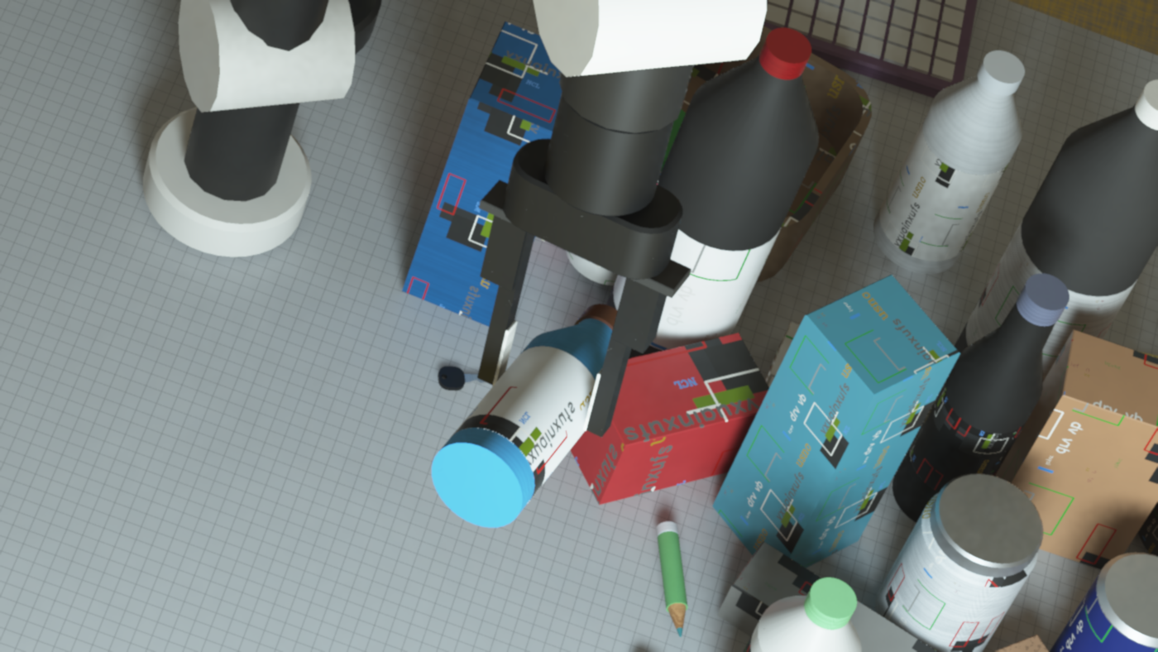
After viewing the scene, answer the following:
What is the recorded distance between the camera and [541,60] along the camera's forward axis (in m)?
2.492

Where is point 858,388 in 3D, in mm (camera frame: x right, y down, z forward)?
(176, 39, 2387)

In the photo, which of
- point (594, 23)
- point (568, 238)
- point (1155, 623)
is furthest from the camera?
point (1155, 623)

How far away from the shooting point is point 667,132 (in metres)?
1.985

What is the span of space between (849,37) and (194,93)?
1.889 ft

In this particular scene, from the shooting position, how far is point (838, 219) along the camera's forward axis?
2.756 meters

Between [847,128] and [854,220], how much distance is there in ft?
0.224

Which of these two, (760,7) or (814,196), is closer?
(760,7)

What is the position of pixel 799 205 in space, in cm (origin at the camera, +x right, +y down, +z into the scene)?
(16.0, -8.7, 275.1)

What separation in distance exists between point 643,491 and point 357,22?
1.356 ft

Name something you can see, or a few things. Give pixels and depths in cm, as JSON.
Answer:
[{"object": "key", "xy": [456, 378], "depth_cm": 257.5}, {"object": "box", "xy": [835, 424], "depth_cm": 242.0}]

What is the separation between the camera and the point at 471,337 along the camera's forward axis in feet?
8.546

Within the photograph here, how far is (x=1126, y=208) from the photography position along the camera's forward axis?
2495 mm

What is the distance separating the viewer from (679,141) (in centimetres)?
247.7

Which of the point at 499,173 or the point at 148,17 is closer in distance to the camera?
the point at 499,173

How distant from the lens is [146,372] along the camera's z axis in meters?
2.517

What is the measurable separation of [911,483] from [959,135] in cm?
24.9

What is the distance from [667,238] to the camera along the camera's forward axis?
201.5cm
